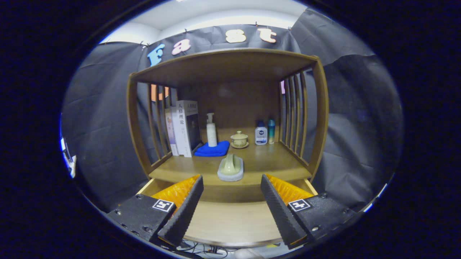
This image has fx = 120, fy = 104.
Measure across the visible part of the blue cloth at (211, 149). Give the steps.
True size ~ 14.4 cm
Edge pixels: (196, 151), (228, 148)
Size in pixels = sqrt((228 - 196)**2 + (151 - 148)**2) = 32 px
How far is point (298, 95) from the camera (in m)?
0.344
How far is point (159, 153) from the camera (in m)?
0.380
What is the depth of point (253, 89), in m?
0.541
